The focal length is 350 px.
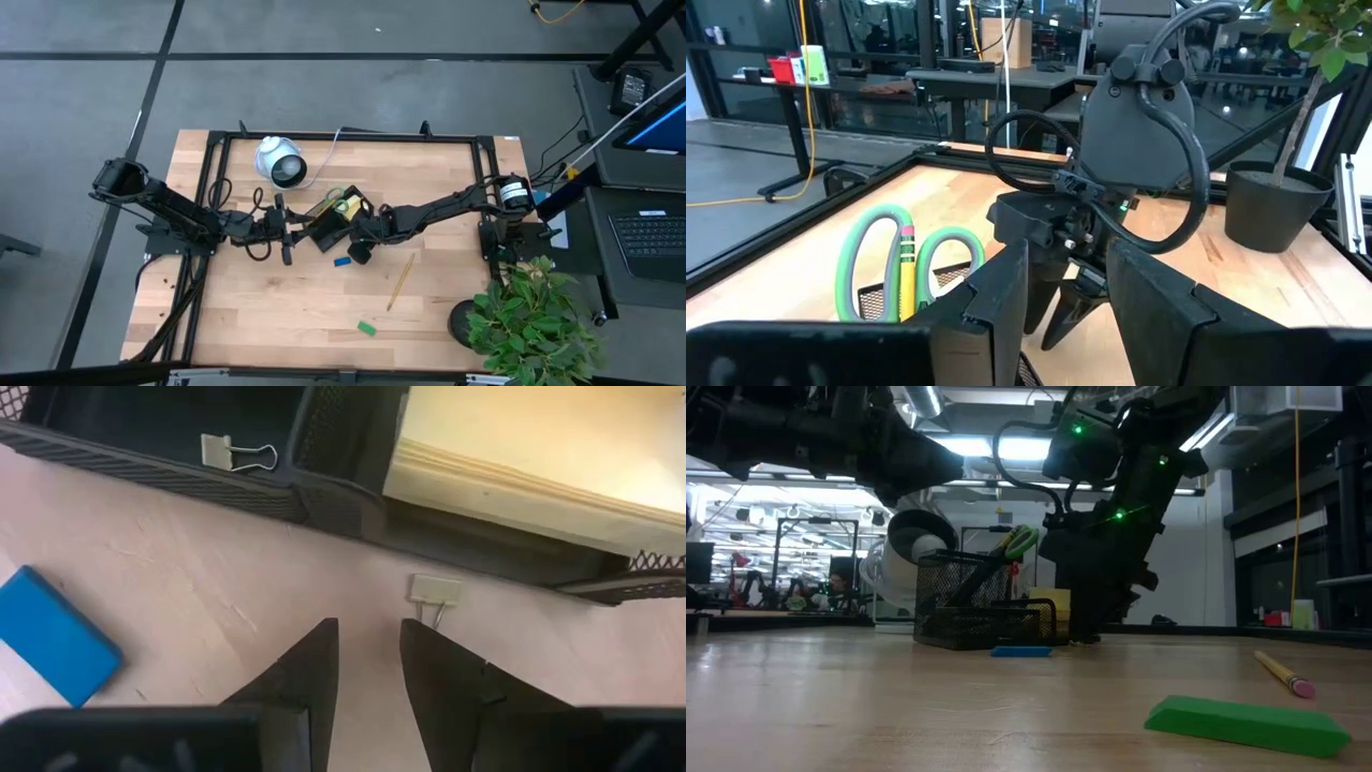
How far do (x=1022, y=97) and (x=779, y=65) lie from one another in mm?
1947

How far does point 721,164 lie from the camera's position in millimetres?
2954

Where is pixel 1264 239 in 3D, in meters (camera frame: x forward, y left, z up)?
(0.467, -0.315, -0.059)

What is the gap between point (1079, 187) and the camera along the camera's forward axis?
8.88 inches

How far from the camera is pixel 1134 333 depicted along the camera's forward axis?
8.1 centimetres

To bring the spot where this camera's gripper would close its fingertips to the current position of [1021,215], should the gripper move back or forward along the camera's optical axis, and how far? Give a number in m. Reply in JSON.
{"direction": "forward", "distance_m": 0.120}

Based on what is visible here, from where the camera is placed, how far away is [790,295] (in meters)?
0.354

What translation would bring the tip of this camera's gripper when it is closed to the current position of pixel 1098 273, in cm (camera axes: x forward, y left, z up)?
(13.8, -3.7, -3.6)

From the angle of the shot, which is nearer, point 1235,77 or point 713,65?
point 1235,77

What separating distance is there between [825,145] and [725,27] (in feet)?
5.210

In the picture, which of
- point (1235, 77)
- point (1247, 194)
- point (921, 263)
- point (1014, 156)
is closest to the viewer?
point (921, 263)

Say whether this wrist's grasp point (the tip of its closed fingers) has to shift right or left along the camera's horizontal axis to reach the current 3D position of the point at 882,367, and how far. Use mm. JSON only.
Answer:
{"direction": "left", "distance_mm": 25}

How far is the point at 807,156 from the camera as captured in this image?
9.199 feet

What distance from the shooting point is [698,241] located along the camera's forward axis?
190.2 cm

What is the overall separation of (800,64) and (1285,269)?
2.505 metres

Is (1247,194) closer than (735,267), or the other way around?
(735,267)

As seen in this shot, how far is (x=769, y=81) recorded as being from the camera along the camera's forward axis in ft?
6.951

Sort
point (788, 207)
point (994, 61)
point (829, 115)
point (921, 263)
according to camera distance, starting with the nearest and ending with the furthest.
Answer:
1. point (921, 263)
2. point (994, 61)
3. point (788, 207)
4. point (829, 115)

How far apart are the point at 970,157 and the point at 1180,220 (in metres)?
0.430

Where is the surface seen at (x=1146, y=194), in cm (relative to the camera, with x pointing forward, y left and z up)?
(63.9, -21.0, 0.3)

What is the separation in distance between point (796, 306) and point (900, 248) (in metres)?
0.239

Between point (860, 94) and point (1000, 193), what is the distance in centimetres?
180.7

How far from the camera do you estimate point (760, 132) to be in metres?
3.866

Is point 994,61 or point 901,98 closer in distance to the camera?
point 994,61

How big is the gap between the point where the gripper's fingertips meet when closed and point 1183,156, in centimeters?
11.6

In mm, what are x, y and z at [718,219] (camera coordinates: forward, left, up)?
(2128, 1943, -142)

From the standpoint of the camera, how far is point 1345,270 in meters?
0.447
